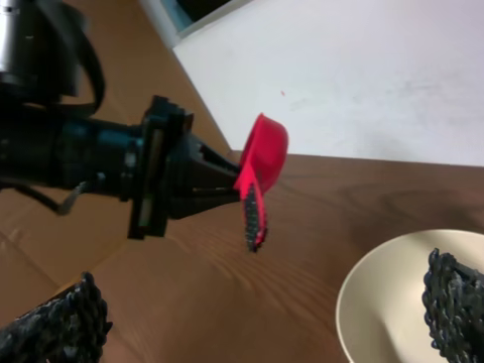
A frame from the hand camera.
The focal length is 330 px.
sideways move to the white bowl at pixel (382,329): Right 12.8 cm
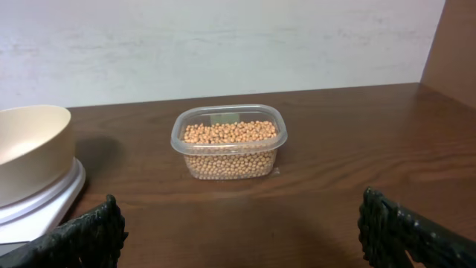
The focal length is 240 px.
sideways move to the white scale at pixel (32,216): Left 24.0 cm
